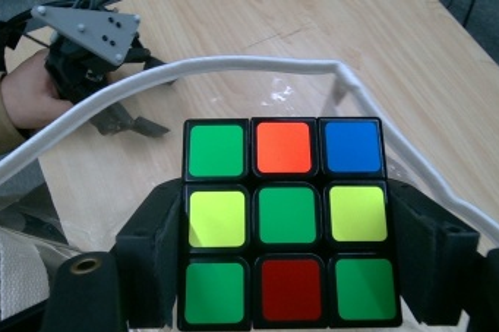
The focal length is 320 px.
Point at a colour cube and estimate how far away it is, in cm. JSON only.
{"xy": [289, 266], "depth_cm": 8.3}
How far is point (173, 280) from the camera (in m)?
0.08
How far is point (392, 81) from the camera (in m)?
0.43
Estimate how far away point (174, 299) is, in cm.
8.0
